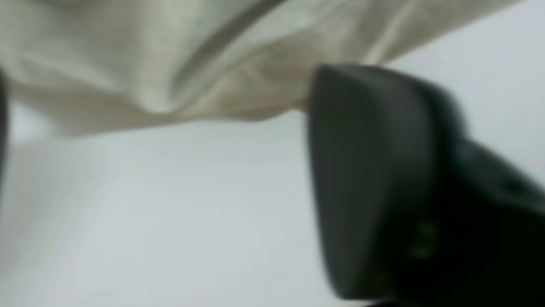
Operator: camera to the spot at (528, 98) distance pls
Robot: 7.3 in
Operator: Looking at this photo, what's the depth of the spot at (391, 64)?
Robot: 7.0 in
Operator: How far does the spot at (72, 143) lie from the point of view of this shot?
Robot: 6.8 in
Operator: Work out how far the spot at (484, 13) is from the camera's viewpoint.
Robot: 7.0 in
Operator: How much distance separates the camera from the spot at (59, 278)?
Robot: 7.3 in
